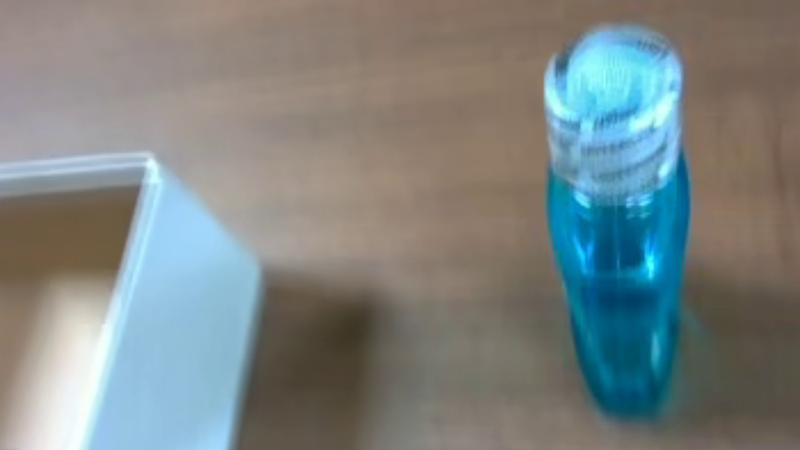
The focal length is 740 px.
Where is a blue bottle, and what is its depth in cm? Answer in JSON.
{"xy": [611, 85], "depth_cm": 16.9}
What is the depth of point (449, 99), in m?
0.403
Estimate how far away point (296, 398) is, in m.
0.342
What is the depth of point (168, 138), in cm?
44.6
